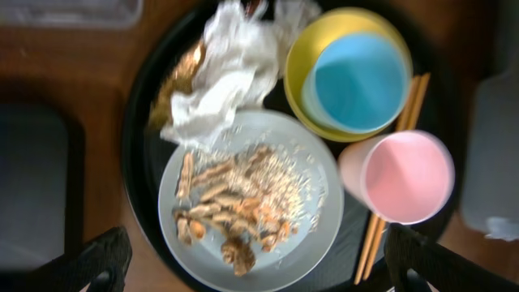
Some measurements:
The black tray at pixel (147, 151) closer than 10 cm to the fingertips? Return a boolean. False
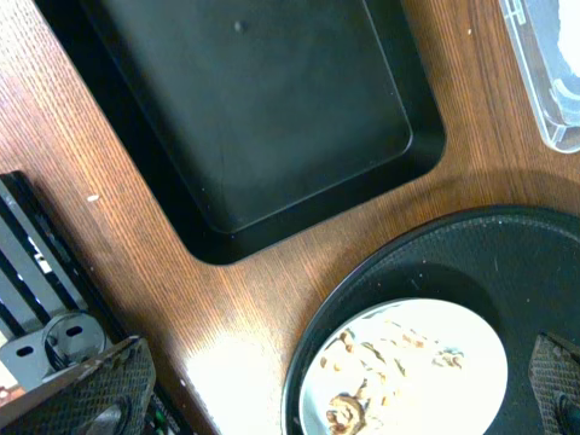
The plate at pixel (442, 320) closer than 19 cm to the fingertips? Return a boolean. False
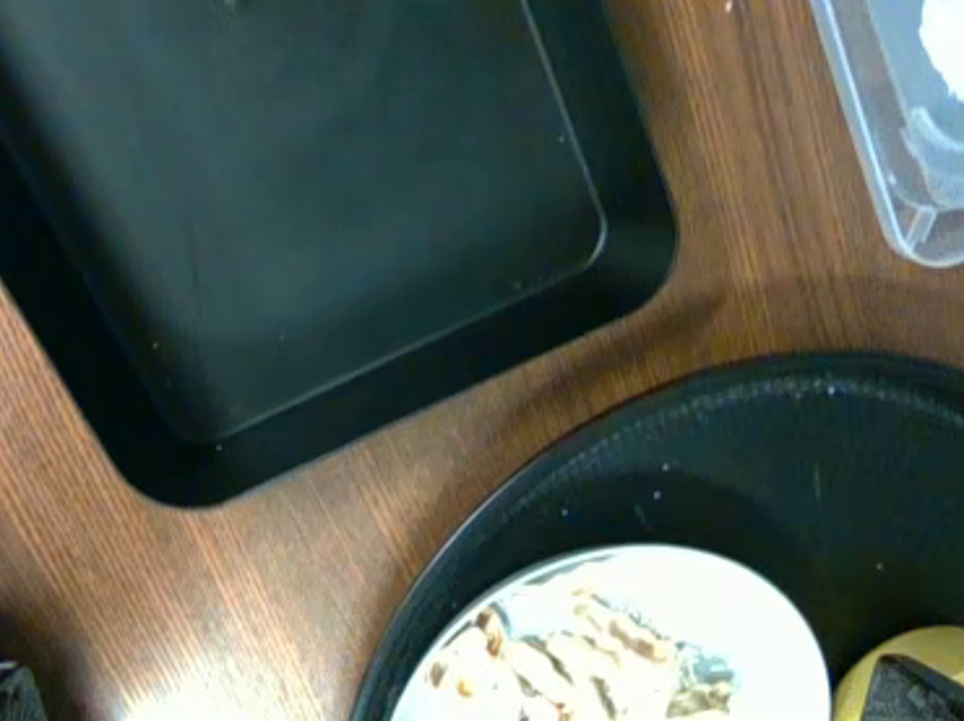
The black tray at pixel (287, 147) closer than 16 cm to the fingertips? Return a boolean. False
